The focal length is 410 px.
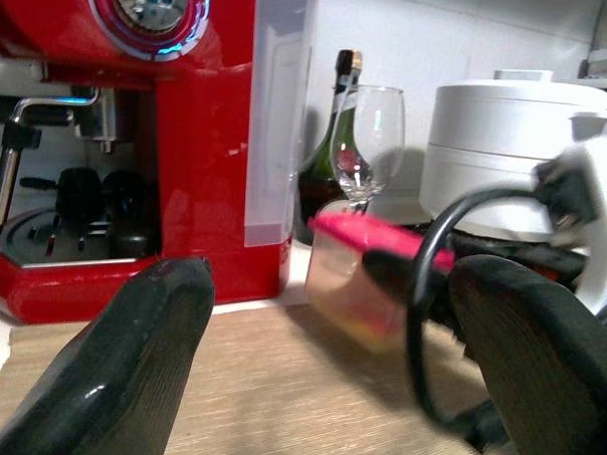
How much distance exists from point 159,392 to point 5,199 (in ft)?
0.900

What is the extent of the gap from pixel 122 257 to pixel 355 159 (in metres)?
0.254

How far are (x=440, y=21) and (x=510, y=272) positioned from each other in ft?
2.104

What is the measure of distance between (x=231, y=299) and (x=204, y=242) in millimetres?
56

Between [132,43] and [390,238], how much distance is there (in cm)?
20.5

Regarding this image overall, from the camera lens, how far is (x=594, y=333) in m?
0.063

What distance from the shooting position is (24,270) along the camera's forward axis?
281 millimetres

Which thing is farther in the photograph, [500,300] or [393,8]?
[393,8]

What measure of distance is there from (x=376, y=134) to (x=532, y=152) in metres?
0.162

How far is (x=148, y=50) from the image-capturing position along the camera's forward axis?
0.260 metres

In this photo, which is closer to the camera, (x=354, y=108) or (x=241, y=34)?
(x=241, y=34)

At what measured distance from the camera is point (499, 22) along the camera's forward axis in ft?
2.186

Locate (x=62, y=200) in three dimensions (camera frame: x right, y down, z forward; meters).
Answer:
(-0.253, -0.028, 0.422)

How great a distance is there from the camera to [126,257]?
1.028 ft

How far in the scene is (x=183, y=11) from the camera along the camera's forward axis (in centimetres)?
25.7

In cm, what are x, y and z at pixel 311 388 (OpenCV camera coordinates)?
(0.4, 9.6, 24.1)

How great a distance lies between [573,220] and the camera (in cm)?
17.2

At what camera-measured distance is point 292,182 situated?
0.357m

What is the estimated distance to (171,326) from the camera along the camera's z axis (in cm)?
7.1

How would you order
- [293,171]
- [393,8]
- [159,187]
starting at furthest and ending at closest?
[393,8] → [293,171] → [159,187]

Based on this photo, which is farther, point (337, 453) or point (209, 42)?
point (209, 42)

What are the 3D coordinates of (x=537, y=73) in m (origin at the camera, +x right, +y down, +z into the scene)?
(0.270, -0.178, 0.471)

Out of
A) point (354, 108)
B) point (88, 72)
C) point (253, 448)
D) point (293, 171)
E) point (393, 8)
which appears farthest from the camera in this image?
point (393, 8)
